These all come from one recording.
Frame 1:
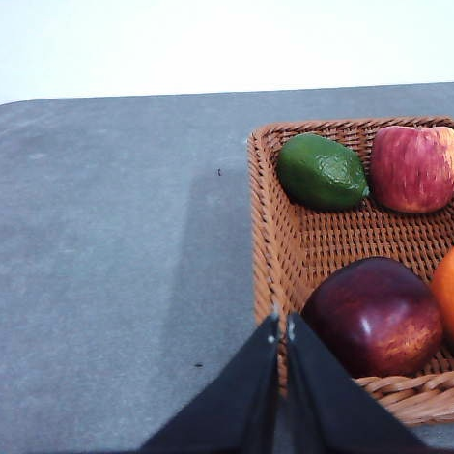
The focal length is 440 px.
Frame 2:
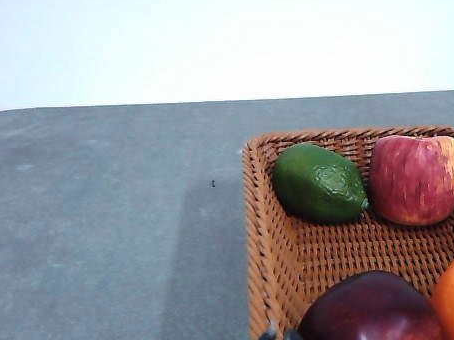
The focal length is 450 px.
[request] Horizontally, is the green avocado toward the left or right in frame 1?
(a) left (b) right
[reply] b
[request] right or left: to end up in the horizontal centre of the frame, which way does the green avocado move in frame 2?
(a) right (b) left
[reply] b
